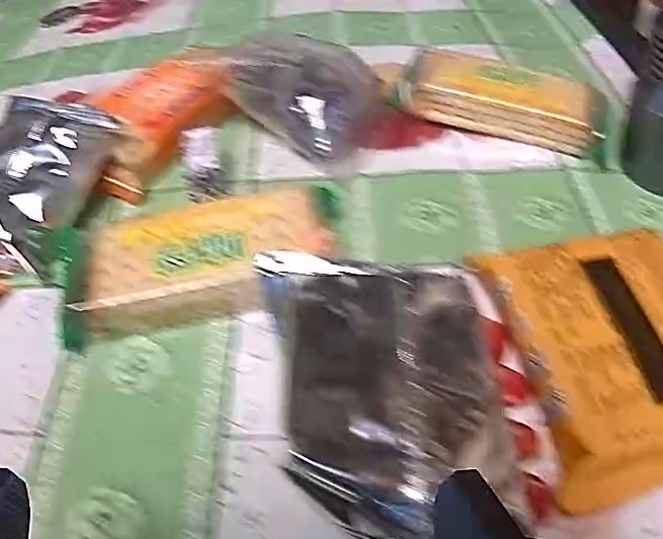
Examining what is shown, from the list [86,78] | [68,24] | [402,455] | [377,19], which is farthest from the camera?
[68,24]

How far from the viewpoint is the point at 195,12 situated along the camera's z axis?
1.411ft

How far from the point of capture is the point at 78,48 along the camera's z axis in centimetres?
40.2

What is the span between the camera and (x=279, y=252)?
205mm

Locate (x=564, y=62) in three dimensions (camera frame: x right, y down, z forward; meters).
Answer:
(0.145, -0.125, 0.347)

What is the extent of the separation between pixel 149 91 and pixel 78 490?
0.204 m

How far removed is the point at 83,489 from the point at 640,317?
0.179m

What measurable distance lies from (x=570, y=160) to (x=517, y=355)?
0.121 meters

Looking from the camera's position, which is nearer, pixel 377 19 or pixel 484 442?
pixel 484 442

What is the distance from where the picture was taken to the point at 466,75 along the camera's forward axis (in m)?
0.289

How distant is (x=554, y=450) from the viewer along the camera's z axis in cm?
17.0

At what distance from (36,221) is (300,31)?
0.230 meters

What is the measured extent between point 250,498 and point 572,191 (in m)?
0.185

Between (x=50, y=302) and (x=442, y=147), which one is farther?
(x=442, y=147)

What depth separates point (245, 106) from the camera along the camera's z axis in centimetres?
28.8

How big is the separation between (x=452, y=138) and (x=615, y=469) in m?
0.178

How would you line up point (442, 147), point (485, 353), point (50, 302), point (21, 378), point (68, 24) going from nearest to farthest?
point (485, 353), point (21, 378), point (50, 302), point (442, 147), point (68, 24)

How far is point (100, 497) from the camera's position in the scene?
0.163 m

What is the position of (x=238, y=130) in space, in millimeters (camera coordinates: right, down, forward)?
(-44, -69, 299)

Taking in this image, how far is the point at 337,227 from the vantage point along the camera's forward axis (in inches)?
9.61

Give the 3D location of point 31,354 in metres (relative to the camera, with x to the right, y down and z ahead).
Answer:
(-0.106, 0.030, 0.202)

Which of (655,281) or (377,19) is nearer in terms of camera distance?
(655,281)

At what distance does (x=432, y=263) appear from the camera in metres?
0.225
